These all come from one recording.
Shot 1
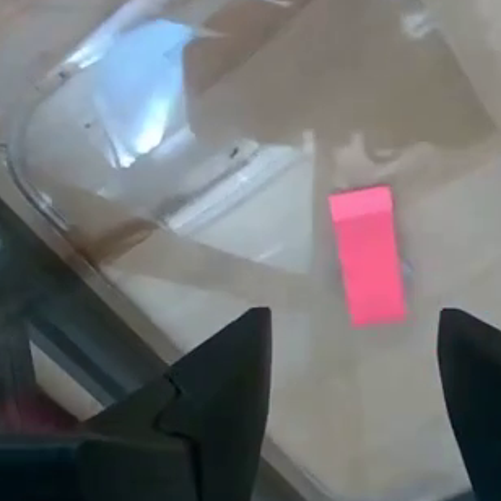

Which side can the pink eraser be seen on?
right
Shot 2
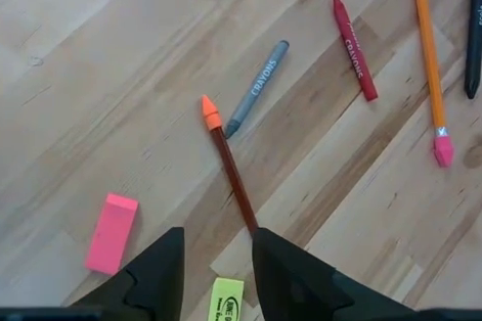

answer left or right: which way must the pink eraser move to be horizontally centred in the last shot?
right
